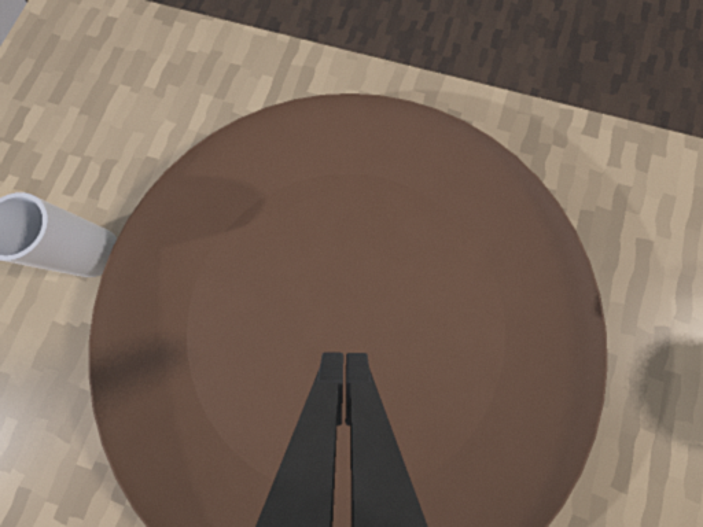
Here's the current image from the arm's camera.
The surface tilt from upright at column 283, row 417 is 90 degrees.
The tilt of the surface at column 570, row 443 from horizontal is 36 degrees.
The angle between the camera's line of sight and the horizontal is 78 degrees.
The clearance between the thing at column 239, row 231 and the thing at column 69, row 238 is 1.2 centimeters.
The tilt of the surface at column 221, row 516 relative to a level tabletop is 23 degrees.
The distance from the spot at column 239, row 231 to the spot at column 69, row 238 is 8.2 centimeters.
